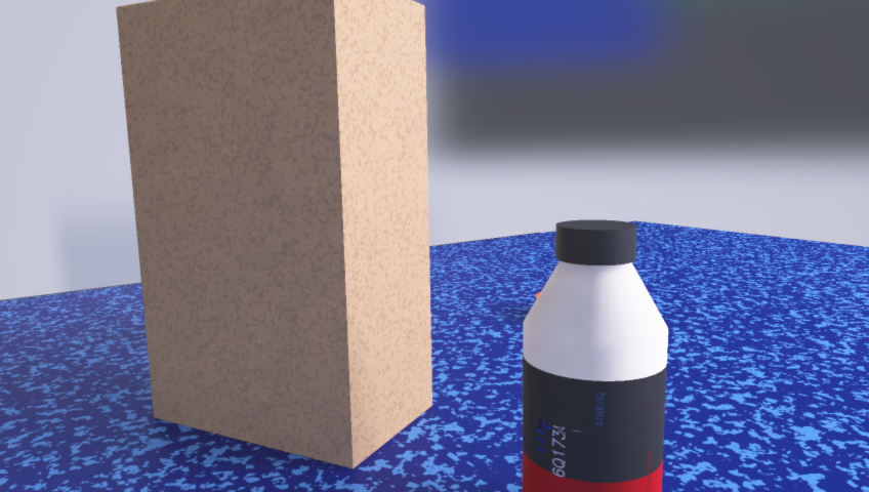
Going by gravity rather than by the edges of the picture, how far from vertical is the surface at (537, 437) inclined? 0 deg
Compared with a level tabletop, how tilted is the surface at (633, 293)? 60 deg
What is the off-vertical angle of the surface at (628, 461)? 0 deg
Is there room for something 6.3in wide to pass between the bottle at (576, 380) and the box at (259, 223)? no
